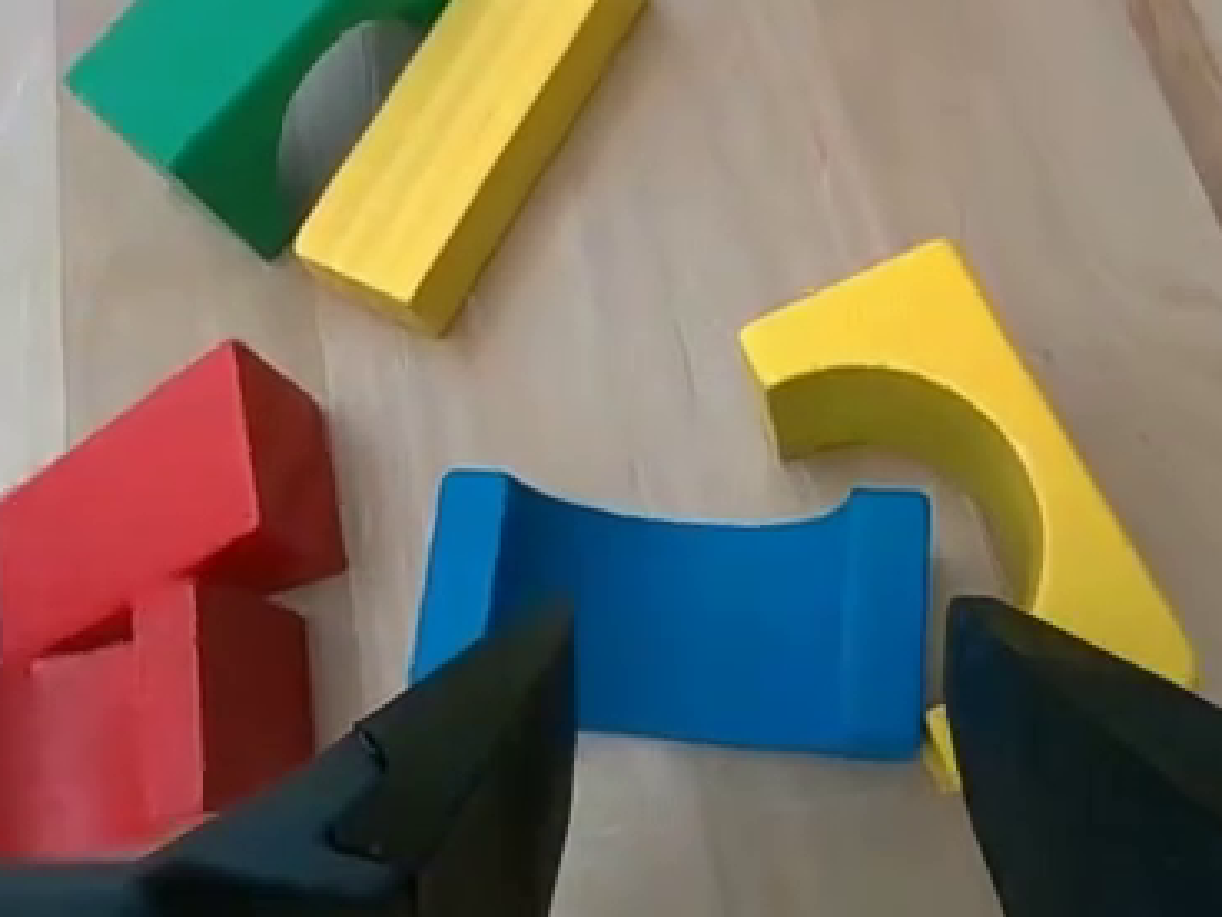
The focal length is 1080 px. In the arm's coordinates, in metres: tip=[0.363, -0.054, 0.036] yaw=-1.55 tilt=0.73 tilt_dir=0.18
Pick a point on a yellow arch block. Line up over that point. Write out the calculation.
Yellow arch block: pixel (971, 436)
Going straight down, the gripper lands at: (776, 706)
Offset right in the picture ≈ 0.026 m
Offset up in the picture ≈ 0.031 m
Picture right, in the arm's axes = (cos(yaw), sin(yaw)) = (cos(-1.55), sin(-1.55)) = (0.021, -1.000)
Picture up, in the arm's axes = (-sin(yaw), cos(yaw)) = (1.000, 0.021)
Move = offset right × picture right + offset up × picture up = 0.026 × (0.021, -1.000) + 0.031 × (1.000, 0.021) = (0.032, -0.025) m
New position = tip + move = (0.363, -0.054) + (0.032, -0.025) = (0.395, -0.079) m
Distance to move = √(0.032² + (-0.025)²) = 0.041 m
Lined up already (within 0.02 m)? 0.041 ≥ 0.02, so no
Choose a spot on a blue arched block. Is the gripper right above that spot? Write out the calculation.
Blue arched block: pixel (689, 616)
Going straight down, the gripper lands at: (776, 706)
Offset right in the picture ≈ -0.011 m
Offset up in the picture ≈ 0.012 m
Picture right, in the arm's axes = (cos(yaw), sin(yaw)) = (cos(-1.55), sin(-1.55)) = (0.021, -1.000)
Picture up, in the arm's axes = (-sin(yaw), cos(yaw)) = (1.000, 0.021)
Move = offset right × picture right + offset up × picture up = -0.011 × (0.021, -1.000) + 0.012 × (1.000, 0.021) = (0.012, 0.011) m
New position = tip + move = (0.363, -0.054) + (0.012, 0.011) = (0.375, -0.043) m
Distance to move = √(0.012² + 0.011²) = 0.016 m
Lined up (within 0.02 m)? 0.016 < 0.02, so yes
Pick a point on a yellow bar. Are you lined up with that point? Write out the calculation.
Yellow bar: pixel (476, 114)
Going straight down, the gripper lands at: (776, 706)
Offset right in the picture ≈ -0.043 m
Offset up in the picture ≈ 0.094 m
Picture right, in the arm's axes = (cos(yaw), sin(yaw)) = (cos(-1.55), sin(-1.55)) = (0.021, -1.000)
Picture up, in the arm's axes = (-sin(yaw), cos(yaw)) = (1.000, 0.021)
Move = offset right × picture right + offset up × picture up = -0.043 × (0.021, -1.000) + 0.094 × (1.000, 0.021) = (0.093, 0.045) m
New position = tip + move = (0.363, -0.054) + (0.093, 0.045) = (0.456, -0.009) m
Distance to move = √(0.093² + 0.045²) = 0.103 m
Lined up (within 0.02 m)? 0.103 ≥ 0.02, so no
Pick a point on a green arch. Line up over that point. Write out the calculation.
Green arch: pixel (257, 34)
Going straight down, the gripper lands at: (776, 706)
Offset right in the picture ≈ -0.073 m
Offset up in the picture ≈ 0.100 m
Picture right, in the arm's axes = (cos(yaw), sin(yaw)) = (cos(-1.55), sin(-1.55)) = (0.021, -1.000)
Picture up, in the arm's axes = (-sin(yaw), cos(yaw)) = (1.000, 0.021)
Move = offset right × picture right + offset up × picture up = -0.073 × (0.021, -1.000) + 0.100 × (1.000, 0.021) = (0.098, 0.075) m
New position = tip + move = (0.363, -0.054) + (0.098, 0.075) = (0.461, 0.021) m
Distance to move = √(0.098² + 0.075²) = 0.123 m
Lined up already (within 0.02 m)? 0.123 ≥ 0.02, so no
